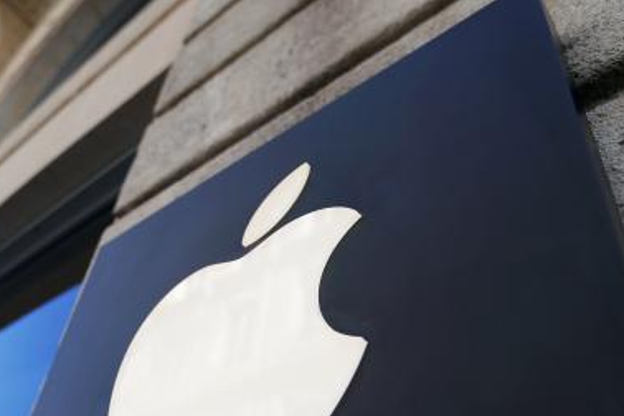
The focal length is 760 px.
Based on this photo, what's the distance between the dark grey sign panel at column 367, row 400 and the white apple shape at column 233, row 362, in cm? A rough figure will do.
That's roughly 15 cm.
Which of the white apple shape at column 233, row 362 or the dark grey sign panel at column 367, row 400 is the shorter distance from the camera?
The dark grey sign panel is closer to the camera.
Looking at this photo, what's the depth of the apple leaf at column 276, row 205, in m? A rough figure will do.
Depth: 0.76 m.
